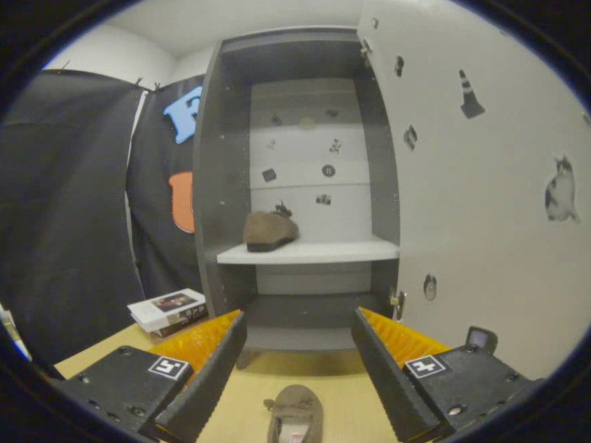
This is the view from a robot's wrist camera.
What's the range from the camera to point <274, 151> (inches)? 21.6 inches
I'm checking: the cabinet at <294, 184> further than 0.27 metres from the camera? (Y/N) Y
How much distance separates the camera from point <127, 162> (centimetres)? 76.0 centimetres
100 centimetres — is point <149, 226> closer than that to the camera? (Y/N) Y
